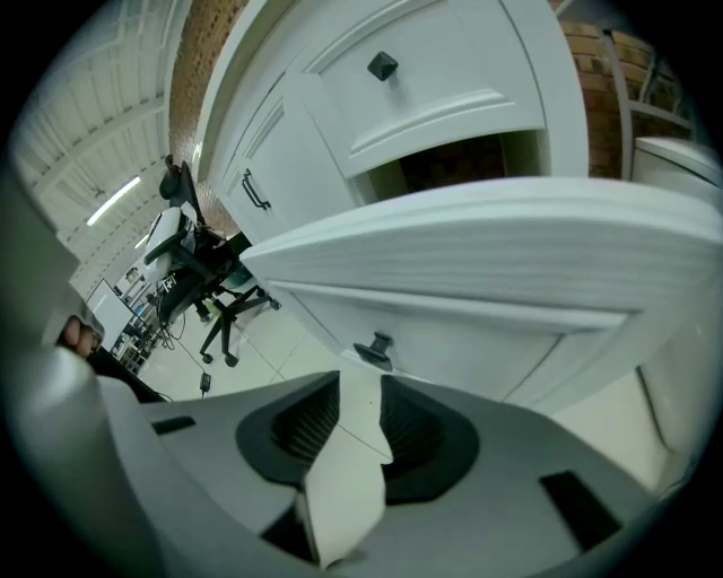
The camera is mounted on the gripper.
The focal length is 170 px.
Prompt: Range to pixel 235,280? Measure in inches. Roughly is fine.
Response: I'd estimate 62 inches.

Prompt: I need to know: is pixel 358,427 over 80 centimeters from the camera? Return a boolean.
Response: False

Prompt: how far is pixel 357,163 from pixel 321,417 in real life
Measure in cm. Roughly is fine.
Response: ~30 centimeters

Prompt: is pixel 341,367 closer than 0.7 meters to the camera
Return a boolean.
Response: True

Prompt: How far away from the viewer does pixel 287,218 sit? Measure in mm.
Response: Its depth is about 414 millimeters.

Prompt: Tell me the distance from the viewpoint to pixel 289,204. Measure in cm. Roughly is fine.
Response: Somewhere near 37 centimeters.

